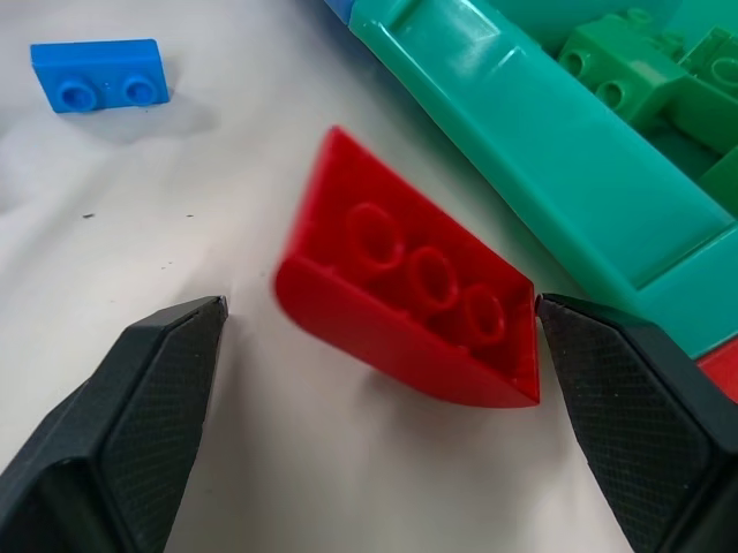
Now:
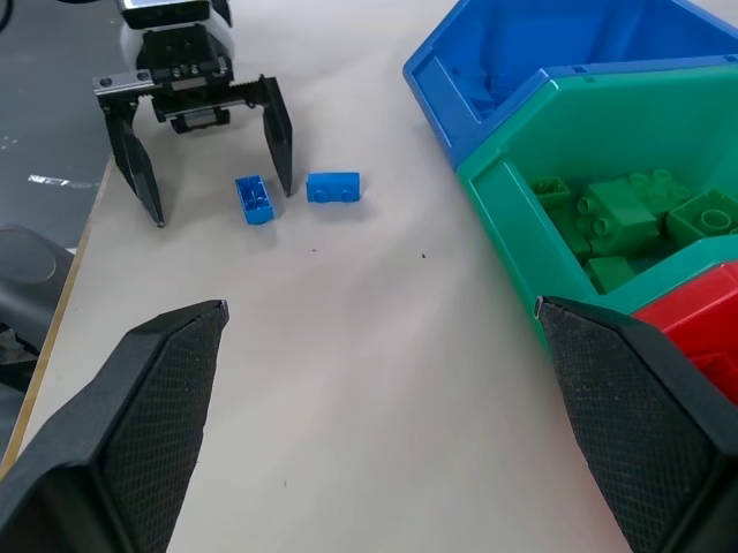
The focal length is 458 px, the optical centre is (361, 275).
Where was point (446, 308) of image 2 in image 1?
hidden
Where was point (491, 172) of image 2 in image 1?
[424, 6]
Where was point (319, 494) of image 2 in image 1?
out of view
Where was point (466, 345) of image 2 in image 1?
hidden
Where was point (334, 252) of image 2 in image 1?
[137, 211]
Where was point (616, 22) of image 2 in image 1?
out of view
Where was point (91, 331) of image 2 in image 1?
out of view
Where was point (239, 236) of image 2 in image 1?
out of view
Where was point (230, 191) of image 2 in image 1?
out of view
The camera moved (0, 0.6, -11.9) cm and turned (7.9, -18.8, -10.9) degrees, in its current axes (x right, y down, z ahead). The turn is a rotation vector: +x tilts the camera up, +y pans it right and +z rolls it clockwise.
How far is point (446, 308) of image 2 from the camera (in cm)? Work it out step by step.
Match in image 1: hidden, so can't triangulate
Depth by eye ≈ 22.6 cm
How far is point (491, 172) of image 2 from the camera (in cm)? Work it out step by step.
Match in image 1: (424, 6)
Lens distortion: small
Corrected for the turn = (424, 6) rotated by (-7.9, 18.8, 10.9) degrees = (628, 90)
Parallax in x = 628 − 491 = 137 px
Pixels from centre = 628 − 361 = 267 px
Depth = (focal length × move right − pixels from centre × move ahead) ÷ parallax = (458 × 0 − 267 × (-11.9)) ÷ 137 = (0 − (-3177.3)) ÷ 137 = 3177.3 ÷ 137 = 23.2 cm
